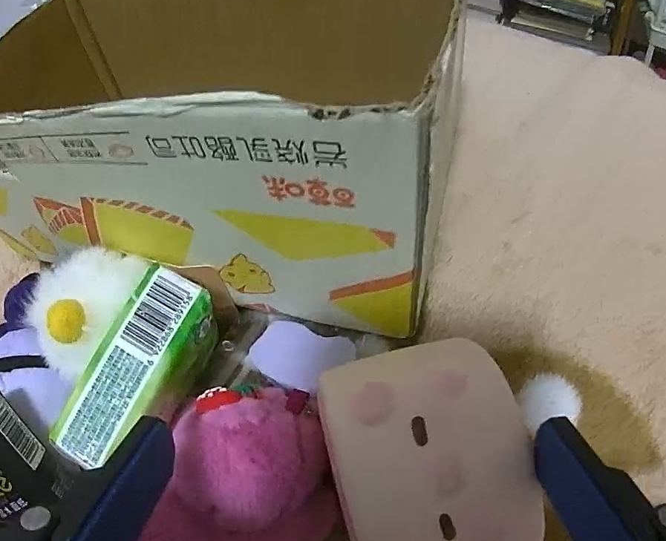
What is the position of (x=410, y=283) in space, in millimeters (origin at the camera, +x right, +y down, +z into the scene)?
(25, 4, 149)

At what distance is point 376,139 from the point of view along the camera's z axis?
10.0cm

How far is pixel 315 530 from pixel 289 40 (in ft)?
0.778

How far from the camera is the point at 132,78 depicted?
0.284m

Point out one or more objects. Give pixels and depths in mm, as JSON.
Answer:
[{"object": "open cardboard box", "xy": [223, 187], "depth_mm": 129}, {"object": "green carton", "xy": [133, 364], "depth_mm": 142}, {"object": "pale pink cube plush", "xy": [422, 468], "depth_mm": 104}, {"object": "magenta plush bear", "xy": [223, 499], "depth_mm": 121}, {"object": "white fried-egg plush", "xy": [74, 306], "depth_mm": 147}]

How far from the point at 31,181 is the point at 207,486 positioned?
0.136 meters

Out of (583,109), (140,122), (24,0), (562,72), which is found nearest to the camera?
(140,122)

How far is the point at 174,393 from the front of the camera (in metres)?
0.156

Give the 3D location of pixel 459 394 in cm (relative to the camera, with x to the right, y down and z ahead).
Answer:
(3.3, 3.2, 11.4)

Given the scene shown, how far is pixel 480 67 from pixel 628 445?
0.267 metres

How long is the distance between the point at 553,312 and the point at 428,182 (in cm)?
10.7

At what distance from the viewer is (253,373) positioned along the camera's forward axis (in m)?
0.186

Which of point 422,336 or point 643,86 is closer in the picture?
point 422,336

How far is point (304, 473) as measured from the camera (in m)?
0.131

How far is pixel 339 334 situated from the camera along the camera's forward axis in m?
0.189

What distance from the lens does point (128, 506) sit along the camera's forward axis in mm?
82

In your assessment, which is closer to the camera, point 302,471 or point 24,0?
point 302,471

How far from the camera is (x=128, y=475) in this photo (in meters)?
0.084
